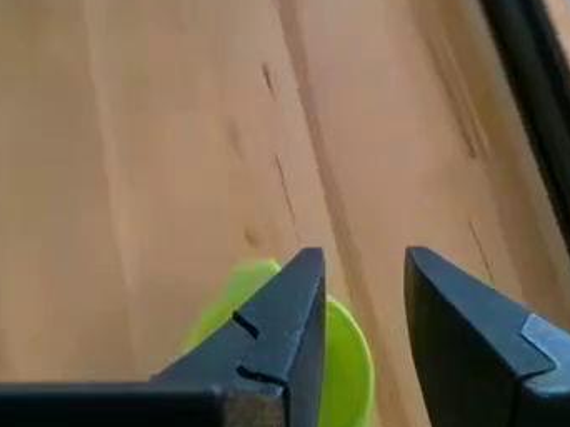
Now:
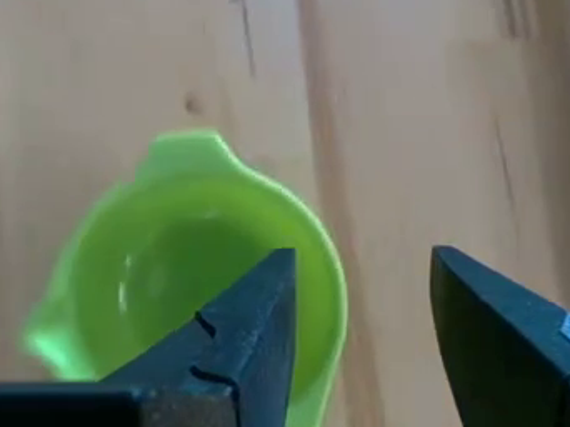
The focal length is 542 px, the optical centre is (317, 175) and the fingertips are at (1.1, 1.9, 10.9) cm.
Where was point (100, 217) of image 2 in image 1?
[207, 325]
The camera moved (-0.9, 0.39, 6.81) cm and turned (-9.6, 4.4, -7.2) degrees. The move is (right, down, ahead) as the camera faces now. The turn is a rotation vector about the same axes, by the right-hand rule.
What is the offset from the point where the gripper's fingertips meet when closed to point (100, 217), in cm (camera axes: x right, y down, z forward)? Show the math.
Match in image 1: (207, 325)
Lens distortion: small
Without the rotation = (207, 325) rotated by (9.6, -4.4, 7.2) degrees = (155, 216)
Shift in x = 155 - 100 = 55 px
Pixels from centre = 155 - 317 = -162 px
Depth = (focal length * move right - pixels from centre * move ahead) / shift = (542 * (-0.9) - (-162) * 6.81) / 55 = (-487.8 - (-1103.22)) / 55 = 615.42 / 55 = 11.2 cm
Right of the camera = (x - centre x) * depth / focal length = (100 - 317) * 11.2 / 542 = -4.5 cm
Down from the camera = (y - centre y) * depth / focal length = (217 - 175) * 11.2 / 542 = 0.9 cm
Offset = (right, down, depth) - fingertips = (-4.5, 0.9, 11.2) - (1.1, 1.9, 10.9) = (-5.6, -1.0, 0.3) cm
Is that point where the fingertips would close? no
